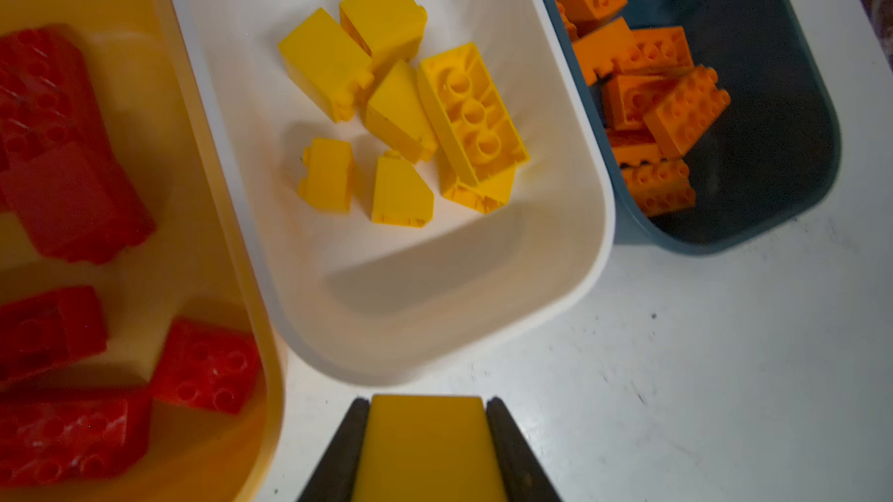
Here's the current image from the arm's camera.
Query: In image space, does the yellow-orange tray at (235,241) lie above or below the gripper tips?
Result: The yellow-orange tray at (235,241) appears above the gripper tips in the 2D image.
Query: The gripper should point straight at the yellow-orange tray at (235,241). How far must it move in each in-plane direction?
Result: You'd go 0.072 metres to the left and 0.026 metres up.
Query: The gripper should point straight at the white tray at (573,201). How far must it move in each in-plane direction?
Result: You'd go 0.079 metres to the right and 0.019 metres up.
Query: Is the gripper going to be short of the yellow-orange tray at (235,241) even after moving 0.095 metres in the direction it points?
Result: nope
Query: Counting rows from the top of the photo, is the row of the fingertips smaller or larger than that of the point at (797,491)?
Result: The row number is smaller for the fingertips.
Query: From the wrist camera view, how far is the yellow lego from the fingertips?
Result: About 0.019 metres from the yellow lego.
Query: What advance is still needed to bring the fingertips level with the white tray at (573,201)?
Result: 0.099 metres more.
